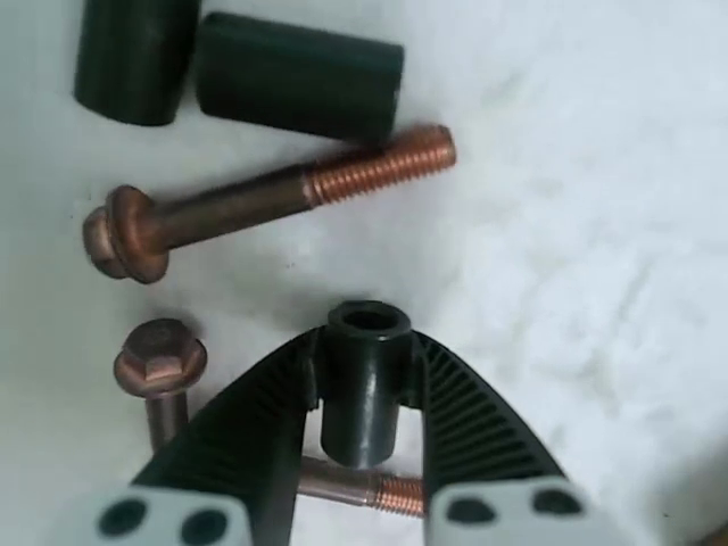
**Question:** Which is closest to the camera between point (234,354) and the held sleeve at pixel (364,399)?
**Answer:** held sleeve at pixel (364,399)

**Question:** dist point (165,207) to point (701,162) in mm? Number only.
**Answer:** 116

**Question:** Which is closest to the camera between point (131,97) and point (361,304)?
**Answer:** point (131,97)

**Question:** how far apart the held sleeve at pixel (364,399) and point (131,97)
(in mm) Number only.
**Answer:** 82

**Question:** What depth would a depth sensor at the camera report for point (480,485) in mm? Number only.
**Answer:** 82

**Question:** how far apart point (234,354) and point (480,485)
(in mm) Number only.
**Answer:** 82

**Question:** How far away does point (411,152) sit from the point where this was shot in mm? Number only.
**Answer:** 108

**Question:** Tell me the distance between the camera and point (165,207). (in mm) Number only.
**Answer:** 116

